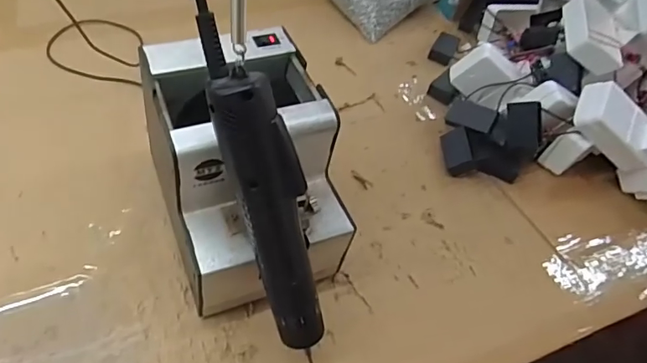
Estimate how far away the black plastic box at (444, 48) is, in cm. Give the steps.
Endpoints: (452, 34), (436, 62)
Real span ≈ 4.4 cm
Span in pixels = √((452 - 436)² + (62 - 34)²) = 32 px
Focal length ≈ 480 px
Distance from the camera = focal length × real span / span in pixels = 480 × 4.4 / 32 = 66.0 cm
